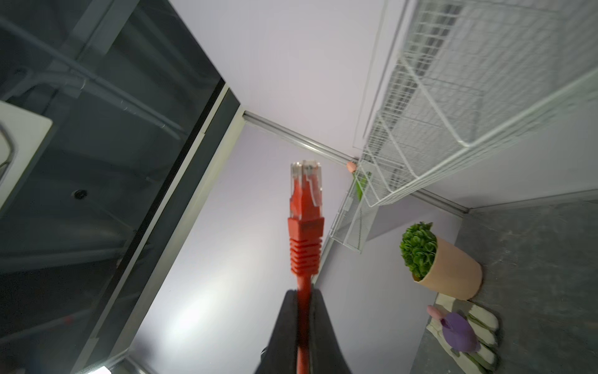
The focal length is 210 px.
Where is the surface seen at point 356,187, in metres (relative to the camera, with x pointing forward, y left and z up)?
(0.810, -0.209, -0.029)

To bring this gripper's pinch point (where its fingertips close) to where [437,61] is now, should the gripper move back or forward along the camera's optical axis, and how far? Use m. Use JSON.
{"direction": "forward", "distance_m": 0.212}

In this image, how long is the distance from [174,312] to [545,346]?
106.4 cm

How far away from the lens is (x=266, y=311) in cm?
78.8

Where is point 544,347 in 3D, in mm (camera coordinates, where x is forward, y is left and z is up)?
(343, -397, -257)

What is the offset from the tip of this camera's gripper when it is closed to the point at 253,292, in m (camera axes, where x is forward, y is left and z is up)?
(0.715, 0.186, -0.357)

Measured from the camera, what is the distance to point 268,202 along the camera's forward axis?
2.892 feet

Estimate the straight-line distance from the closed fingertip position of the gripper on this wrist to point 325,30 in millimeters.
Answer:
401

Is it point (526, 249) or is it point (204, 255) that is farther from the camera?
point (204, 255)

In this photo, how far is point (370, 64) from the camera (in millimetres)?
377

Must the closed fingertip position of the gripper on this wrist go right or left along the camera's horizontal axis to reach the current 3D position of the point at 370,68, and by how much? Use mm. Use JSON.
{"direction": "right", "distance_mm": 127}

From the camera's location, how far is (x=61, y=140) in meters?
1.706

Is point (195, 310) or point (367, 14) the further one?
point (195, 310)

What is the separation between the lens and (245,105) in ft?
3.025

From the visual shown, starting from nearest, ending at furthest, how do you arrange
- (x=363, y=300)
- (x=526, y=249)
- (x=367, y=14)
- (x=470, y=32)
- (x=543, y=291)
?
(x=470, y=32)
(x=367, y=14)
(x=543, y=291)
(x=526, y=249)
(x=363, y=300)

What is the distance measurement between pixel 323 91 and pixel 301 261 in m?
0.521

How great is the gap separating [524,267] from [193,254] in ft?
3.370

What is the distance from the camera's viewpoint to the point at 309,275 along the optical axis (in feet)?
0.255

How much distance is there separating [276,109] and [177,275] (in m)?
0.754

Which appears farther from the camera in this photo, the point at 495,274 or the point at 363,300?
the point at 363,300

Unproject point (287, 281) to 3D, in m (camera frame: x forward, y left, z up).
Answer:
(0.800, 0.057, -0.364)

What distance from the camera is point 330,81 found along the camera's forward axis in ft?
1.580

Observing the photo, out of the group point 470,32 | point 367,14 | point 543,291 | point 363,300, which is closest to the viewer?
point 470,32

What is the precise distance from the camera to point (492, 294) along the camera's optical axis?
0.481 m

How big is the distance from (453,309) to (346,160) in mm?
540

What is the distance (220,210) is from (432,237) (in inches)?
30.70

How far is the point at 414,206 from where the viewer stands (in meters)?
0.796
